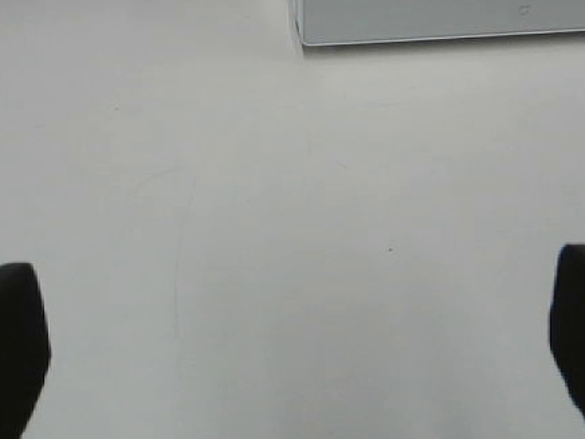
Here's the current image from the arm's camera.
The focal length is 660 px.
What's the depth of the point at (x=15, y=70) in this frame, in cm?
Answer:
Estimated at 53 cm.
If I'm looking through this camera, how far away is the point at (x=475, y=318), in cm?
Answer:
The camera is 40 cm from the point at (x=475, y=318).
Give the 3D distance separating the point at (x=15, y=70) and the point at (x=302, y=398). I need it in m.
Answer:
Straight line: 0.35 m.
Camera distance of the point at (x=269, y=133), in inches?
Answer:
Roughly 19 in.
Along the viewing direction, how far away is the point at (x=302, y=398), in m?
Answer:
It's about 0.38 m away.
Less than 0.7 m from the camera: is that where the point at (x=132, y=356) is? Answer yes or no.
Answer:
yes
